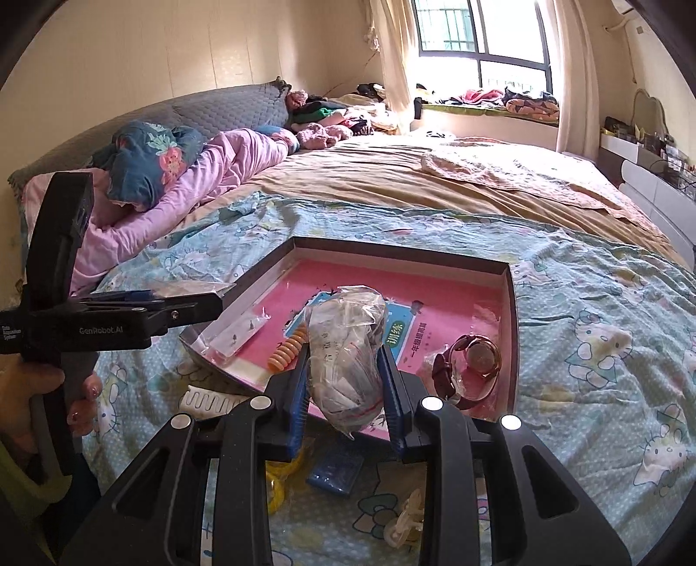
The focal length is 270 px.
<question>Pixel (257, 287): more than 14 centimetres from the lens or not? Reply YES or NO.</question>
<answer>YES.</answer>
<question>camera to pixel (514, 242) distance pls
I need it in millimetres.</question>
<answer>Approximately 360 millimetres.</answer>
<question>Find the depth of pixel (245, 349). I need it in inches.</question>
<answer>Approximately 10.4 inches.</answer>
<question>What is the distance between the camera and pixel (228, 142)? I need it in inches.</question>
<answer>Approximately 34.9 inches.</answer>
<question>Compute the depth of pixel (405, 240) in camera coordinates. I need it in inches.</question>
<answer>Approximately 16.3 inches.</answer>
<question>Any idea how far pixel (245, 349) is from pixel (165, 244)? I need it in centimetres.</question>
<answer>Approximately 48.4 centimetres.</answer>
